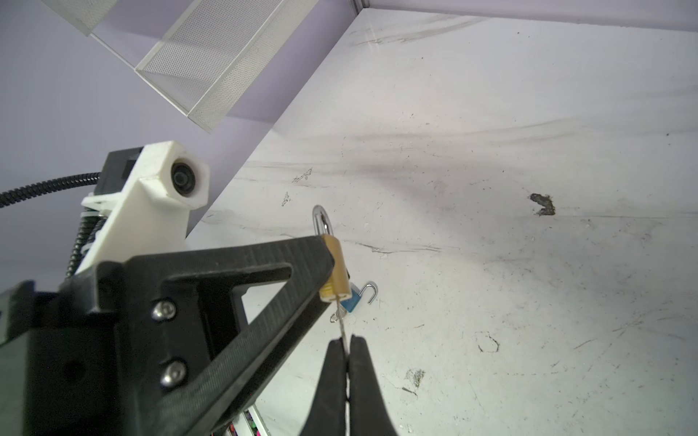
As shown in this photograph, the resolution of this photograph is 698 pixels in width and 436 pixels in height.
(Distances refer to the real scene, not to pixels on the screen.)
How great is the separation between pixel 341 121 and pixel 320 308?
0.432 m

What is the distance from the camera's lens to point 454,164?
1.189 ft

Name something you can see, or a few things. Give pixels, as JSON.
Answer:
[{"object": "key", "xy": [340, 324]}]

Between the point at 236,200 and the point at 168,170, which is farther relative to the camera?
the point at 236,200

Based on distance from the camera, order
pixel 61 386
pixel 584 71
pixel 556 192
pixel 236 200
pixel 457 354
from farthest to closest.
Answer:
pixel 236 200 > pixel 584 71 > pixel 556 192 > pixel 457 354 > pixel 61 386

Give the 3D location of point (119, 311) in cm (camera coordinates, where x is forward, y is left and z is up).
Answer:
(8.7, 8.0, -3.3)

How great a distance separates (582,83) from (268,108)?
0.572m

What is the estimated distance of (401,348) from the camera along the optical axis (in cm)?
30.0

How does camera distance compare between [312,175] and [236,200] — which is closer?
[312,175]

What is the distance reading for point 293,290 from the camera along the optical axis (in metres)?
0.092

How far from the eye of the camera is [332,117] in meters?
0.506

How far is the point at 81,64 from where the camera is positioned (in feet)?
1.196

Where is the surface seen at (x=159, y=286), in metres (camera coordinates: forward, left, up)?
(0.091, 0.069, -0.026)

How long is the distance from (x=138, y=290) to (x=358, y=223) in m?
0.315

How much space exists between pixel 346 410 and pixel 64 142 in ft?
1.868

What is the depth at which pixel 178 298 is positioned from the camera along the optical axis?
9.6 cm

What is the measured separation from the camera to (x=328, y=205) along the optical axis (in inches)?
16.76

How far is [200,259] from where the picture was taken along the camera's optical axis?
0.319 feet
